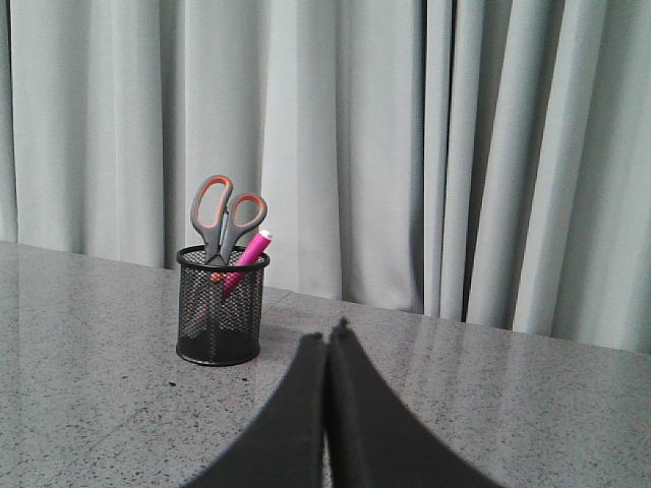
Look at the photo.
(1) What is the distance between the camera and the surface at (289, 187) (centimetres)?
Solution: 69.0 cm
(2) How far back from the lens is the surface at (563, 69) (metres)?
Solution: 0.585 m
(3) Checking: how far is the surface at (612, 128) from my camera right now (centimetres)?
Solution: 60.7 cm
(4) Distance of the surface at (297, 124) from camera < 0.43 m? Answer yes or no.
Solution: No
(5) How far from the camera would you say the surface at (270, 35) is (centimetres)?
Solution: 67.7 cm
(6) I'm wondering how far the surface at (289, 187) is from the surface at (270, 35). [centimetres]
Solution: 20.6 cm
